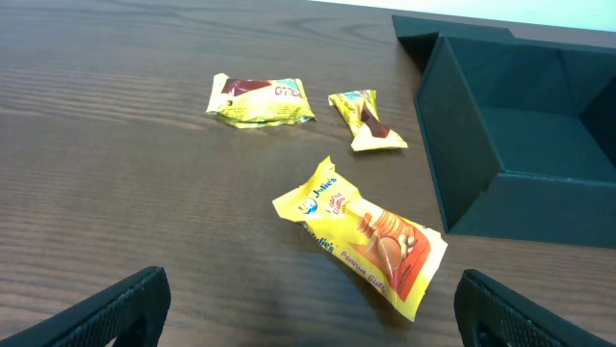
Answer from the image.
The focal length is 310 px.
how far is the box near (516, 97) in front of gripper along the direction its pointing
a. 57.6 cm
b. 28.7 cm
c. 14.3 cm
b
Is the closest approach of the TCP's axis to the yellow Apollo cake packet near (251, 102) within 4 cm?
a. No
b. Yes
a
Along the approach vector, what's the offset from the TCP to the yellow Apollo cake packet near (251, 102)?
a. 22.7 cm
b. 11.8 cm
a
Where is the box left-right relative to the gripper fingers, and how far?
a. 23.6 cm right
b. 23.6 cm left
a
